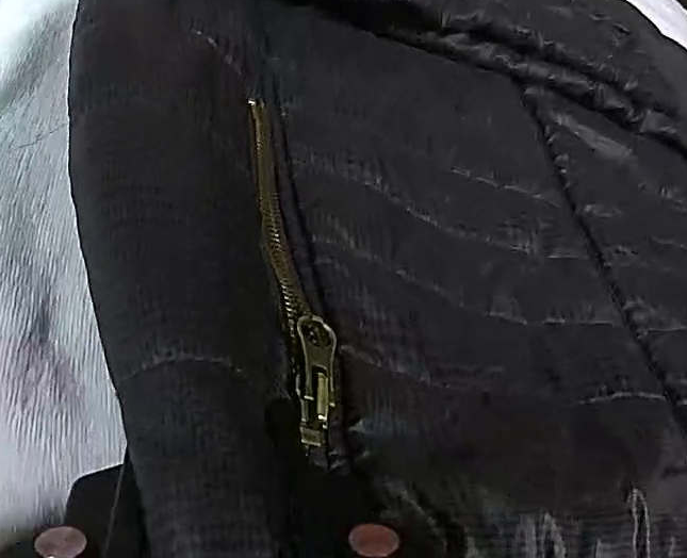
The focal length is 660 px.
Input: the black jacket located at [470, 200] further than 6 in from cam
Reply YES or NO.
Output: YES.
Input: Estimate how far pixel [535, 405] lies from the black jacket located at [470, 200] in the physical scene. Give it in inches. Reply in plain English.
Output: Around 3.4 in, point to point.
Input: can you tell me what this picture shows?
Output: a close-up of a black quilted puffer jacket with a brass-toned zipper, on a pale wrinkled cloth, with two reddish round tips at the bottom edge.
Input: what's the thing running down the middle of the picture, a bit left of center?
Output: it's a brass-colored metal zipper with a pull tab at its lower end.
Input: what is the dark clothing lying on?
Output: a pale, wrinkled fabric
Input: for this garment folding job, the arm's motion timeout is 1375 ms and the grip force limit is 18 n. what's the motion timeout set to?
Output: 1375 ms
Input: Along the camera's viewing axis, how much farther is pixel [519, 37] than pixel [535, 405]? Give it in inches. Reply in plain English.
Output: Looks like 4.9 in.
